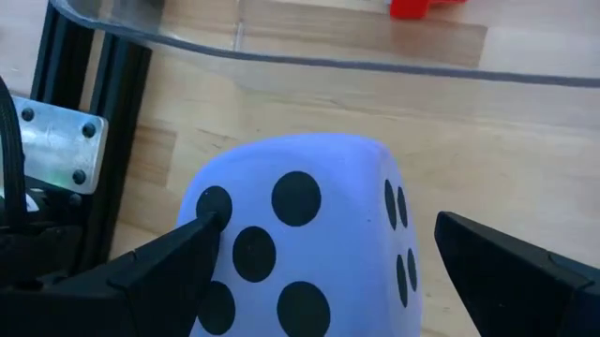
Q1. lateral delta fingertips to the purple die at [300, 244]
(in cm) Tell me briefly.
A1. 1.1 cm to the left, approximately.

